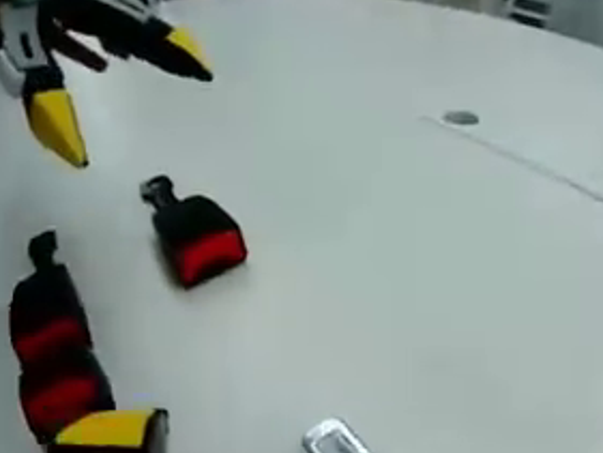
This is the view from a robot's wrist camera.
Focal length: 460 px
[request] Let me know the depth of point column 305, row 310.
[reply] ~0.265 m.
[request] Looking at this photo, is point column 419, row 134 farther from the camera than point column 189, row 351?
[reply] Yes.
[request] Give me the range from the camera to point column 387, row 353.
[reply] ~0.234 m.
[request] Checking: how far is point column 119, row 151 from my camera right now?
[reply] ~0.474 m.
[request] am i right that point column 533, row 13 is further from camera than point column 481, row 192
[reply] Yes.
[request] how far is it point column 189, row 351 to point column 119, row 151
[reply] ~0.307 m.
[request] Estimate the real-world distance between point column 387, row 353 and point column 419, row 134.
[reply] ~0.271 m.
